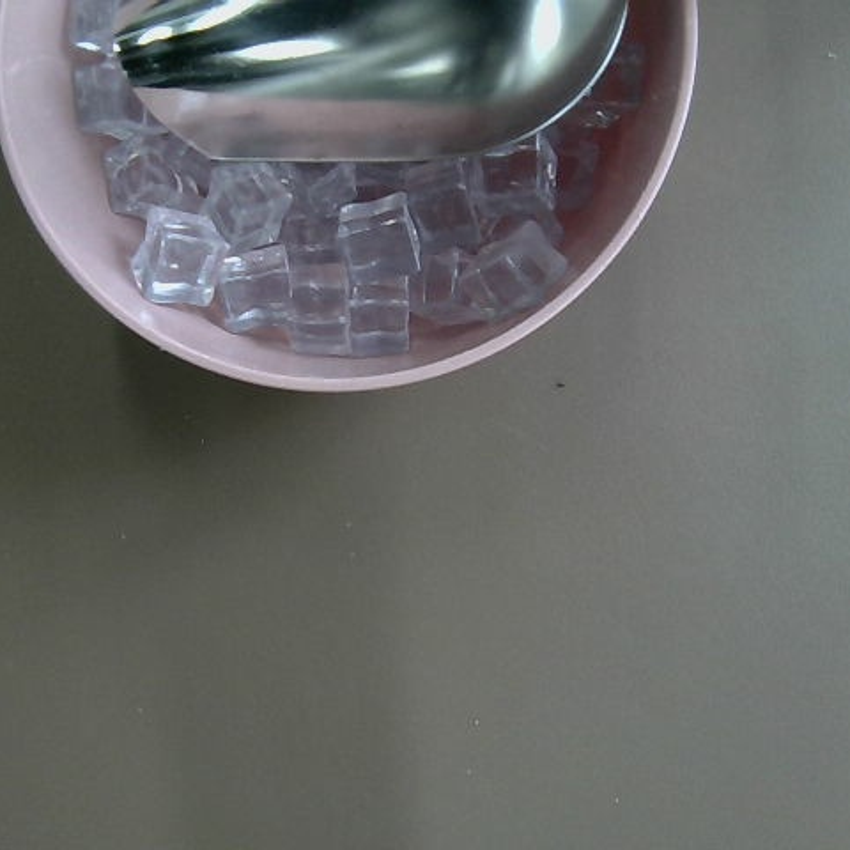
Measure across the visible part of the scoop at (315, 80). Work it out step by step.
Real span ≈ 13.5 cm
Endpoints: (131, 80), (594, 80)
Apparent span = 594 - 131 = 463 px
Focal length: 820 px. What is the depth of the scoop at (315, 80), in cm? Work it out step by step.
Distance = focal length * real span / apparent span = 820 * 13.5 / 463 = 23.9 cm
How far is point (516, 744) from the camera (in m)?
0.31
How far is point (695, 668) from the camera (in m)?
0.31
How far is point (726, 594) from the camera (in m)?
0.31
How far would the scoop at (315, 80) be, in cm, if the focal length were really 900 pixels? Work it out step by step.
Distance = focal length * real span / apparent span = 900 * 13.5 / 463 = 26.2 cm
